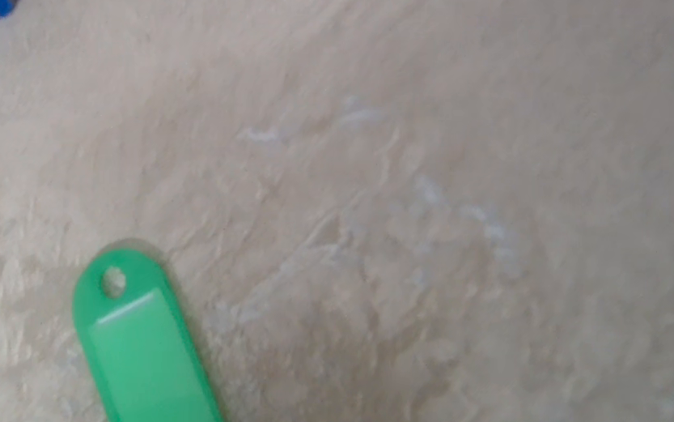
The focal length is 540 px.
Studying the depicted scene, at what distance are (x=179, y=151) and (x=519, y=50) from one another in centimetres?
6.1

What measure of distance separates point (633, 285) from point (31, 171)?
0.11 meters

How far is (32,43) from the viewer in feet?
0.36

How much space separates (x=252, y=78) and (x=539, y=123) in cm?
5.0

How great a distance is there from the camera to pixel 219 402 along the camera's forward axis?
100 millimetres

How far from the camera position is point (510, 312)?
99 mm

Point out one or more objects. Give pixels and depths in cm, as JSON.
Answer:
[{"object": "key", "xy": [148, 370], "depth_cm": 9.8}]

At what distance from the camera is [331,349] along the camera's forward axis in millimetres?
100

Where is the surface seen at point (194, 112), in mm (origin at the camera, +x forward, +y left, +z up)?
(107, 29, 18)

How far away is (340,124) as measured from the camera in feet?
0.34

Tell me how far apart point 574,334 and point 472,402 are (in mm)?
19

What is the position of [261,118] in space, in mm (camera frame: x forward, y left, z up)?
(106, 15, 16)

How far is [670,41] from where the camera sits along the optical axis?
0.337 ft

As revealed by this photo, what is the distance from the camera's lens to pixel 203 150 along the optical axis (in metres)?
0.11

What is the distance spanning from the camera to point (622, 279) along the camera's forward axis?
9.9cm
